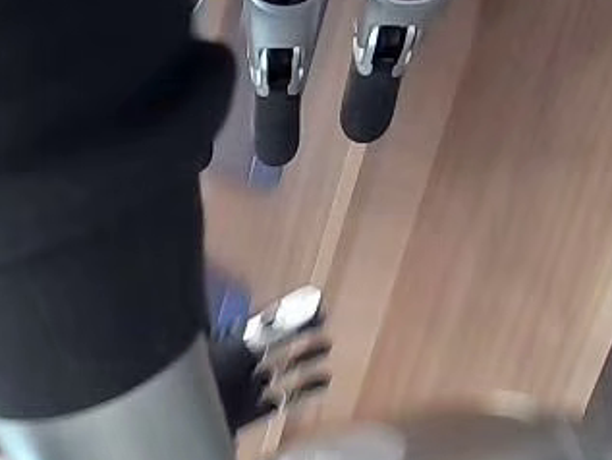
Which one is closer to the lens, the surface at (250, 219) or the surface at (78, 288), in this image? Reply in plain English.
That would be the surface at (78, 288).

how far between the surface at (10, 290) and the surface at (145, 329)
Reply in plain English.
Estimated: 2.5 cm.

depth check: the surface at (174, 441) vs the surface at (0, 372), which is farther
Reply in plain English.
The surface at (174, 441) lies farther out.

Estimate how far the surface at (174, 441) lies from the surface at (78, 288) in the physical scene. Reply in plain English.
approx 5.4 cm

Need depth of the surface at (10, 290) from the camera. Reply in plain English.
It's roughly 5.6 cm from the lens.

